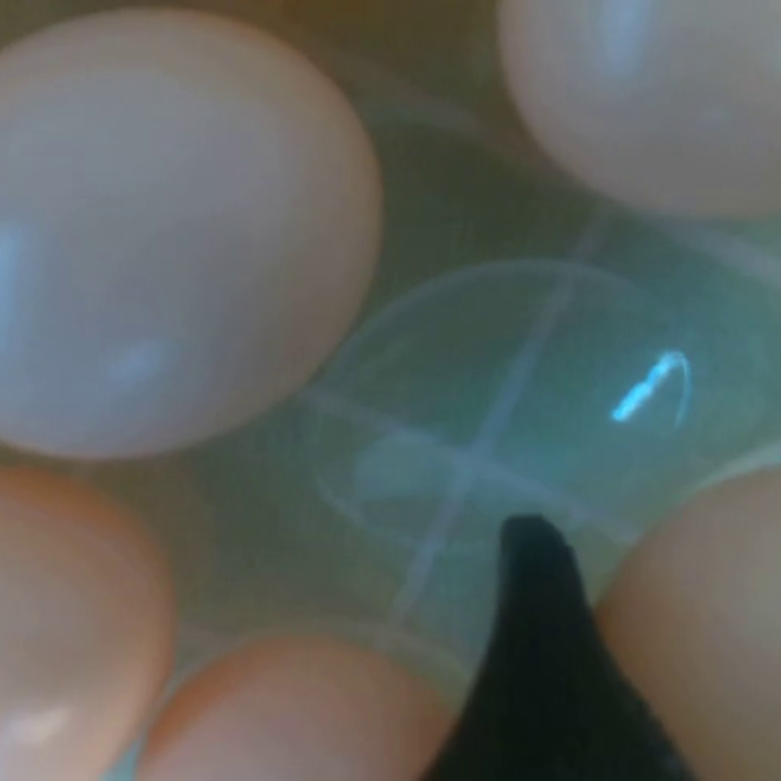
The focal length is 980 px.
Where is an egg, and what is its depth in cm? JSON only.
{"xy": [129, 220], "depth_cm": 9.7}
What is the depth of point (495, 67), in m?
0.13
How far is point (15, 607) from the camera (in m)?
0.11
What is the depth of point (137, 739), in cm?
12.4
